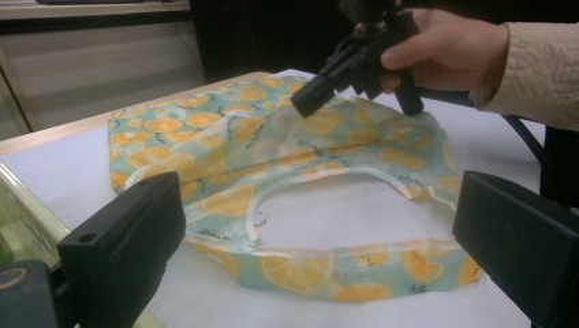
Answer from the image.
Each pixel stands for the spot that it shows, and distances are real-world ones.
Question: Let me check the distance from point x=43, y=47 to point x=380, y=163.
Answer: Looks like 1465 mm.

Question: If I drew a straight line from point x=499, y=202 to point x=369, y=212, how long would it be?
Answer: Straight line: 199 mm.

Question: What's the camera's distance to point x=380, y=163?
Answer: 333 mm or so.

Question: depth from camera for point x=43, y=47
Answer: It's roughly 1185 mm from the lens.

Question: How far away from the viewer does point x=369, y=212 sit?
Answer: Approximately 270 mm.

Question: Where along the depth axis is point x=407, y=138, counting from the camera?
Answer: 355 mm, roughly.

